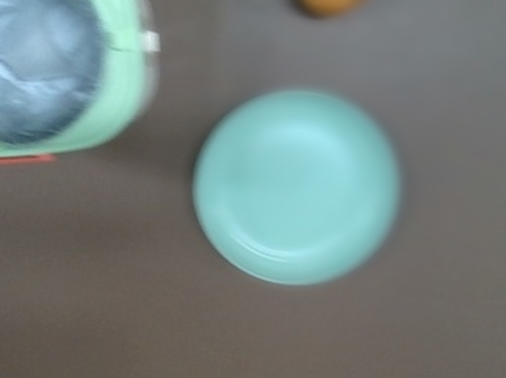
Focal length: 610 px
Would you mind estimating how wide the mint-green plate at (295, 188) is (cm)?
~20.6 centimeters
